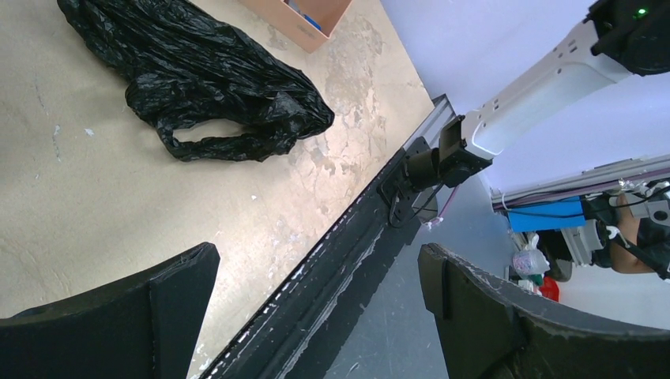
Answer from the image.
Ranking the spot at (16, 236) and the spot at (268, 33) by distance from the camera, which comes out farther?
The spot at (268, 33), it's more distant.
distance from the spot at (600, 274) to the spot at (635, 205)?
Approximately 2748 mm.
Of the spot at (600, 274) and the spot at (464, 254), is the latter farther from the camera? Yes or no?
no
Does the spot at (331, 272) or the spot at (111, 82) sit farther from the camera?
The farther one is the spot at (331, 272).
